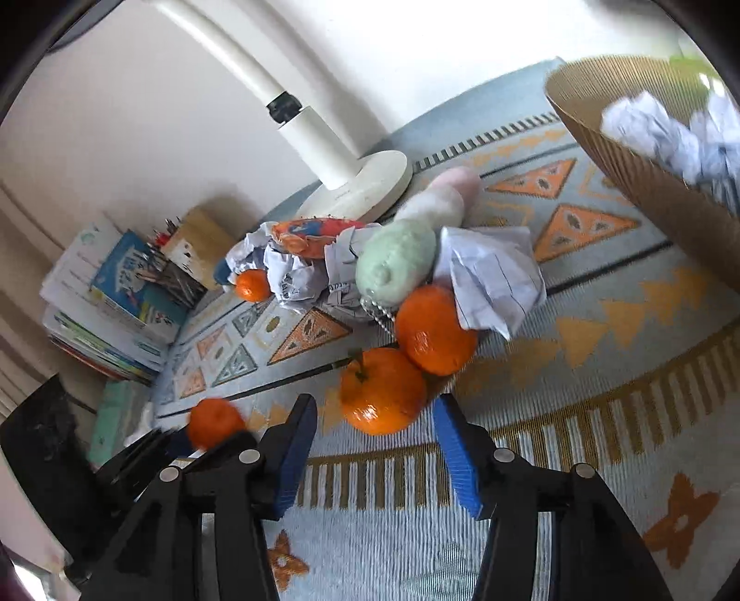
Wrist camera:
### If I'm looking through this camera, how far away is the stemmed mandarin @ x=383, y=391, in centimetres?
11.2

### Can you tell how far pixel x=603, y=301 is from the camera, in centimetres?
10.2

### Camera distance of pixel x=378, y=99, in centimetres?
26.7

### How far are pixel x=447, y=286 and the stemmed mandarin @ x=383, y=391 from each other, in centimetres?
5.1

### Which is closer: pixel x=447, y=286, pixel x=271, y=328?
pixel x=447, y=286

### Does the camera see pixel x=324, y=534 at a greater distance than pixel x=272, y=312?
no

